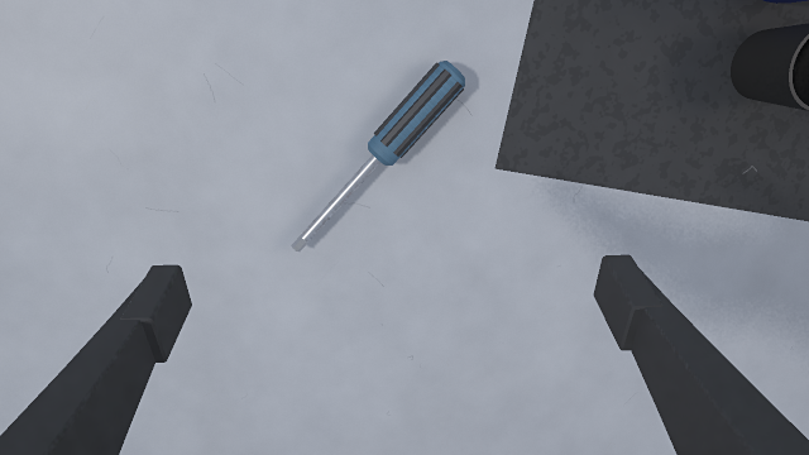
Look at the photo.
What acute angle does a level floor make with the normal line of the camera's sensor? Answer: 72 deg
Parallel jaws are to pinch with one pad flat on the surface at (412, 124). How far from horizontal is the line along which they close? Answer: 83 deg
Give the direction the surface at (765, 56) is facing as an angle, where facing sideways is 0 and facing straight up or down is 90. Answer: 3 deg
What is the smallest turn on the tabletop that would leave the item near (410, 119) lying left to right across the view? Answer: 48 deg
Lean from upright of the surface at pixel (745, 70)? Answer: 3 deg
